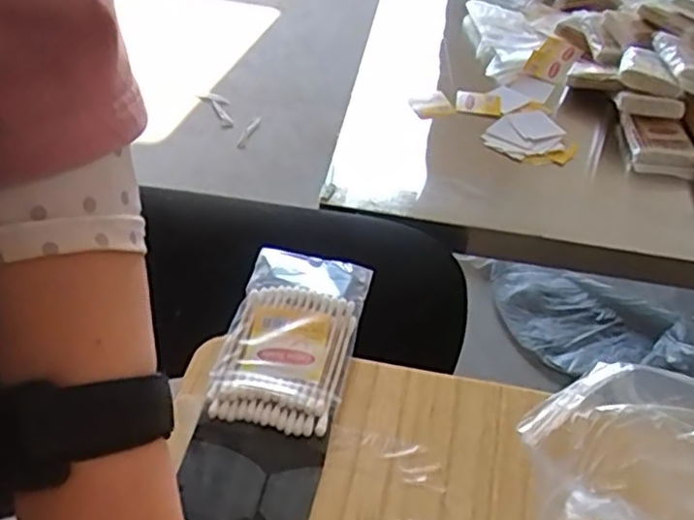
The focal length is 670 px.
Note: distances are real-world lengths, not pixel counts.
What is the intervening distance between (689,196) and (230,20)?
1.37 m

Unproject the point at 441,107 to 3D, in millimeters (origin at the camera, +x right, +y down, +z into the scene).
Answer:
(92, -150, 652)

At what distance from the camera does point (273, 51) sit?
167.2cm

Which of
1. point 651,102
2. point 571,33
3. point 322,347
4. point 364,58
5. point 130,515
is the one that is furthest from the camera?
point 364,58

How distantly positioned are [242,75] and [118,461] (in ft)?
4.66

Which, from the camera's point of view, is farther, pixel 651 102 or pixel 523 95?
pixel 523 95

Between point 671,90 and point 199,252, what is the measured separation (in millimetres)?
444

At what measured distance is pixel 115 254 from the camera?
24.3 cm

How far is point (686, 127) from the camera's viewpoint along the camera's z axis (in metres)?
0.60

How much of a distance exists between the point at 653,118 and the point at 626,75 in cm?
5.1

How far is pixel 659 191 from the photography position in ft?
1.90

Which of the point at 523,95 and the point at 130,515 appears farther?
the point at 523,95

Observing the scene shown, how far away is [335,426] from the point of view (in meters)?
0.32

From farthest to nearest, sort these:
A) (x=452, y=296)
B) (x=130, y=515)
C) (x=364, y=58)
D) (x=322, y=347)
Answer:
(x=364, y=58) > (x=452, y=296) > (x=322, y=347) > (x=130, y=515)

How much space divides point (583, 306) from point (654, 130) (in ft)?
1.70

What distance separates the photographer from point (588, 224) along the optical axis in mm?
533

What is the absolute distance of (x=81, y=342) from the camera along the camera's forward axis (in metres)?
0.23

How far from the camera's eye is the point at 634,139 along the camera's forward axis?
0.60 metres

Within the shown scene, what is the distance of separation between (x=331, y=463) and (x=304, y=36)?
160.7 centimetres

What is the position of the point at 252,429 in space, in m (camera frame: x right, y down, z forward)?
(-0.045, 0.080, 0.319)

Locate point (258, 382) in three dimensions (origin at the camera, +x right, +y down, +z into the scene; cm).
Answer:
(-4.3, 6.0, 32.9)

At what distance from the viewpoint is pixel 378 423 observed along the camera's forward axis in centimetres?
32.6

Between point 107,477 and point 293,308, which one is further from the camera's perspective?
point 293,308
